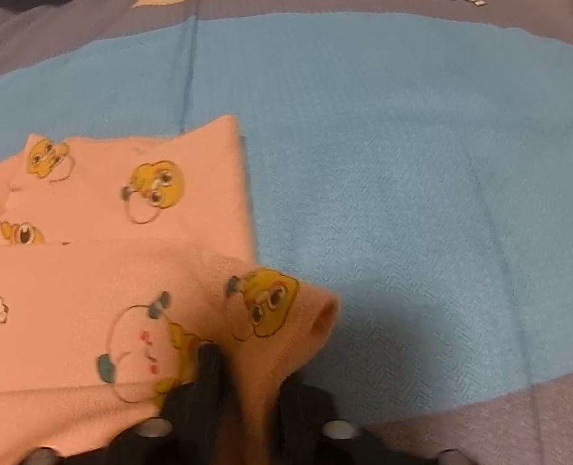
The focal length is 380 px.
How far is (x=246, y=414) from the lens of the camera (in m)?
0.09

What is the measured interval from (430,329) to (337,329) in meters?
0.03

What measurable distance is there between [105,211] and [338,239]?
0.09m

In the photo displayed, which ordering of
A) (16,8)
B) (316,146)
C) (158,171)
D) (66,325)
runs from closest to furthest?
1. (66,325)
2. (158,171)
3. (316,146)
4. (16,8)

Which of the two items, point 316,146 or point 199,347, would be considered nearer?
point 199,347

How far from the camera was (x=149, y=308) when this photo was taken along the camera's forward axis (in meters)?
0.12

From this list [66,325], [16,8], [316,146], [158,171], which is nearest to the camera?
[66,325]

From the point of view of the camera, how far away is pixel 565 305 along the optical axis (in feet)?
0.41

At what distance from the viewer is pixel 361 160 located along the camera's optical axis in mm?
161

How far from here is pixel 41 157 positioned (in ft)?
0.52

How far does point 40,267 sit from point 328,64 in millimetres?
179

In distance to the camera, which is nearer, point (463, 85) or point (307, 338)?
point (307, 338)

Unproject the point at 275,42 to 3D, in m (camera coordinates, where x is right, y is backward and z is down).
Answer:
(-0.005, -0.213, -0.117)

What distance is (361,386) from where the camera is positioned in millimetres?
112

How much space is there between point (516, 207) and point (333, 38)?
5.81 inches

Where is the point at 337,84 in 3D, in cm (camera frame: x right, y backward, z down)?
(2.8, -18.9, -7.8)

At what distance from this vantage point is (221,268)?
117mm

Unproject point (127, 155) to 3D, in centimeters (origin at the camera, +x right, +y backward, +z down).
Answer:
(-7.0, -15.5, -3.5)

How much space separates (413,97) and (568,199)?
3.80 inches

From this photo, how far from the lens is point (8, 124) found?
0.610 ft

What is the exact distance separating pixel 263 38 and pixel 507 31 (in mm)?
202

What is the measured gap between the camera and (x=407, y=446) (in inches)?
3.98

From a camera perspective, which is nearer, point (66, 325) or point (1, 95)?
point (66, 325)
